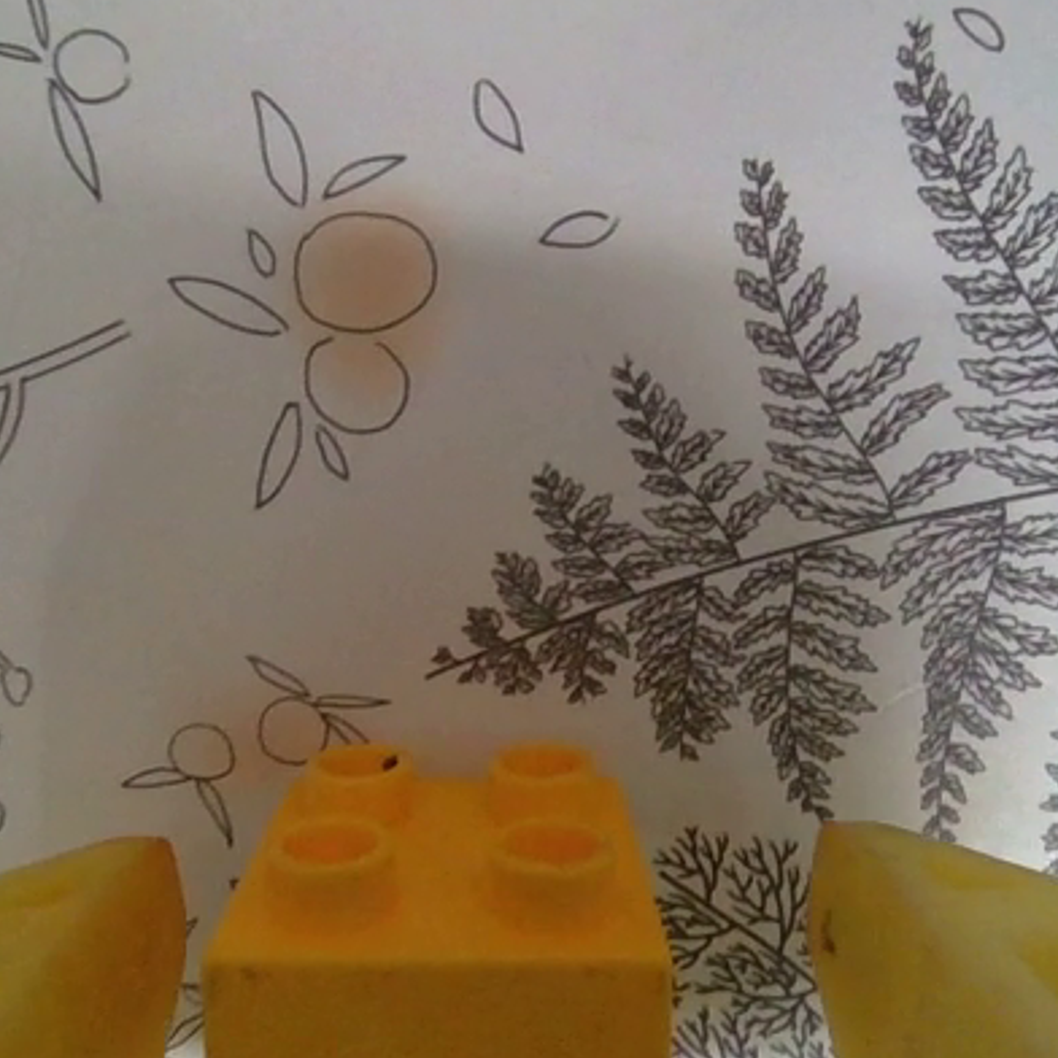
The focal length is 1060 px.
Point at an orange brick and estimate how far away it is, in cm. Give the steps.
Location: (414, 1037)
Opposite edges: (214, 944), (665, 944)
Apparent size = 665 - 214 = 451 px
Physical size ≈ 3.1 cm
Distance from the camera = focal length × physical size / apparent size = 1060 × 3.1 / 451 = 7.3 cm
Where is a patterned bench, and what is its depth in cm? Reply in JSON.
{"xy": [684, 255], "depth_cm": 9.4}
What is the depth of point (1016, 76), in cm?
9.2
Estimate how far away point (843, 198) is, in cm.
9.3
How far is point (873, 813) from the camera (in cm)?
9.9
